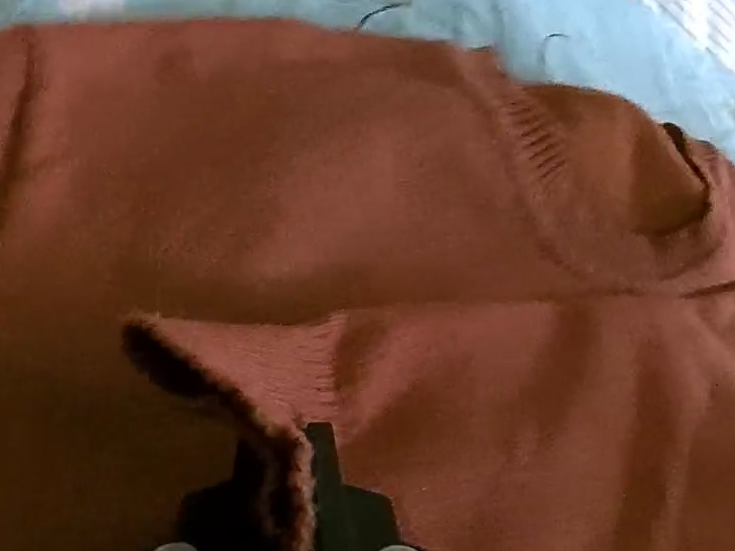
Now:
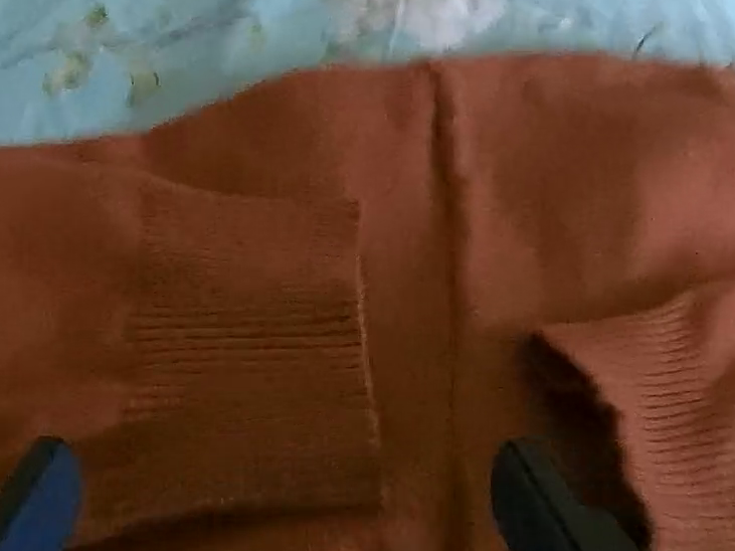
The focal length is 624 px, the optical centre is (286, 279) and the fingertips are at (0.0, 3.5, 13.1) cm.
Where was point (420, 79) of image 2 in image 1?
[15, 50]
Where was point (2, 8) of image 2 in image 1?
out of view
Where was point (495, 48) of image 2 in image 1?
[155, 13]
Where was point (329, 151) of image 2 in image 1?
out of view
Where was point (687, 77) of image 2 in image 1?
[411, 54]
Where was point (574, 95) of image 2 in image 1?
[237, 69]
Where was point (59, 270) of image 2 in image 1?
out of view
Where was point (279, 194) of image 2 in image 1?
out of view
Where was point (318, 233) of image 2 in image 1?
out of view
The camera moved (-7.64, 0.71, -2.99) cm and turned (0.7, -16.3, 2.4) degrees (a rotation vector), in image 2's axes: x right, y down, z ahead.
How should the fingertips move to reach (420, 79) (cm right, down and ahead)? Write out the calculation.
Same point in image 1: (15, 50)
Lens distortion: too large to triangulate
Depth by eye: about 20.5 cm
Right of the camera: about 4.7 cm
Down from the camera: about -6.9 cm
From the fingertips = (right, down, depth) - fingertips = (4.7, -6.9, 20.5) - (0.0, 3.5, 13.1) = (4.7, -10.4, 7.4) cm
Between the fingers? no
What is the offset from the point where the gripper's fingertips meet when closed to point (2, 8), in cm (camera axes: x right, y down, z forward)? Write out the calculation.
Same point in image 1: out of view, so can't triangulate
Depth by eye: about 23.3 cm
Right of the camera: about -12.3 cm
Down from the camera: about -11.8 cm
From the fingertips = (right, down, depth) - fingertips = (-12.3, -11.8, 23.3) - (0.0, 3.5, 13.1) = (-12.3, -15.3, 10.2) cm
Between the fingers? no
